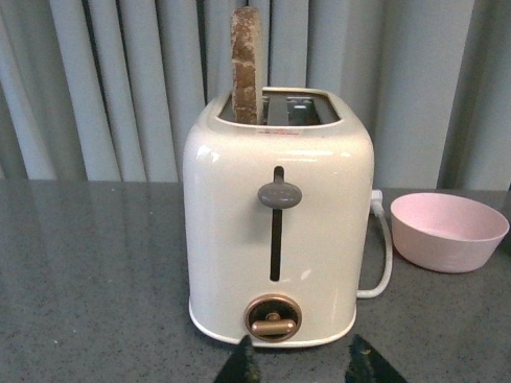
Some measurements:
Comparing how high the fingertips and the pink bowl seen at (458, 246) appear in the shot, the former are lower.
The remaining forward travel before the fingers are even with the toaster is 13 cm.
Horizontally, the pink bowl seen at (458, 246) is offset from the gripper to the right.
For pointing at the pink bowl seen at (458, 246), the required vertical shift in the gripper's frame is down.
